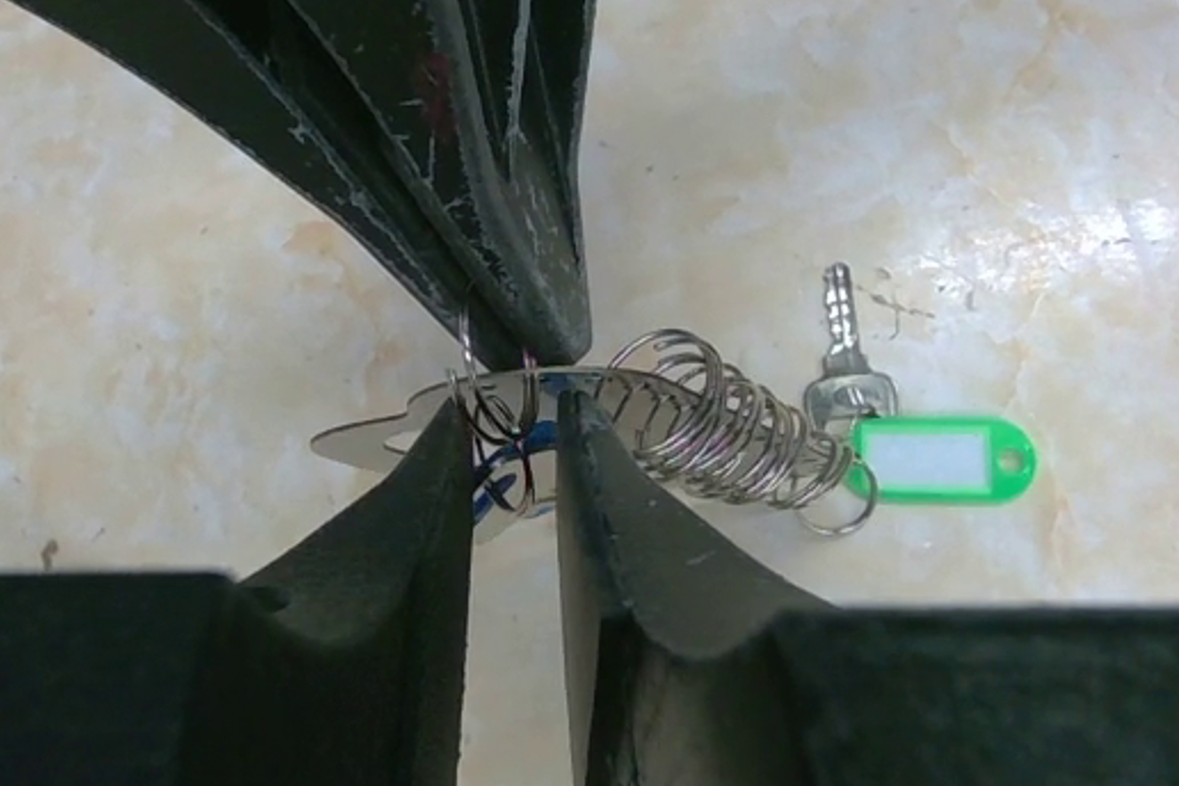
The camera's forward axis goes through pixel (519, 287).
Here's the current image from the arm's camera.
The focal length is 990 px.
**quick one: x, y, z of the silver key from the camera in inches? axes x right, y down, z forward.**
(3.7, 1.1, 10.8)

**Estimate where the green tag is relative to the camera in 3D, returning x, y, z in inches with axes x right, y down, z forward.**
(4.5, 1.8, 10.3)

